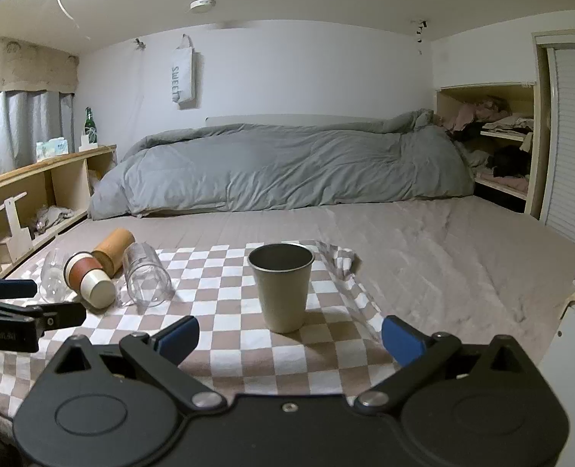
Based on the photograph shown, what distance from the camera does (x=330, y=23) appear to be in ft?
4.196

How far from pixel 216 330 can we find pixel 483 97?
1.822m

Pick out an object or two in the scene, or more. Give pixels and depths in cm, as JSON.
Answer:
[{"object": "metal cup", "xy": [283, 290], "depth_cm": 33.1}]

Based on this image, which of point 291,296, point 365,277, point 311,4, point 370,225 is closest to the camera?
point 291,296

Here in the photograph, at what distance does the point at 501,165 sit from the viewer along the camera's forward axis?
119.4 cm

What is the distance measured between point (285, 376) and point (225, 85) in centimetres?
147.6

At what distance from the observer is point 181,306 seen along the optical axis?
0.424m

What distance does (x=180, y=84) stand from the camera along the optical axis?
1.253m

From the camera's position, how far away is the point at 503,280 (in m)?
0.540

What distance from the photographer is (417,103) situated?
148.9 centimetres

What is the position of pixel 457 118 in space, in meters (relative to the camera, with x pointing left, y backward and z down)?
(-0.973, -1.328, -0.680)

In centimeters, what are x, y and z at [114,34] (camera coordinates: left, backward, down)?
(94.0, -104.2, -109.7)

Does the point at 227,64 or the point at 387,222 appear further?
the point at 227,64

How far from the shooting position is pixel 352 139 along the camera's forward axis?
53.38 inches

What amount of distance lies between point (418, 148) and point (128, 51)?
1716 millimetres

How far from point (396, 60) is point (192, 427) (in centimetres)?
184.8

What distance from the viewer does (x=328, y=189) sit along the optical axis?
3.978ft

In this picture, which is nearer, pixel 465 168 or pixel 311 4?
pixel 311 4
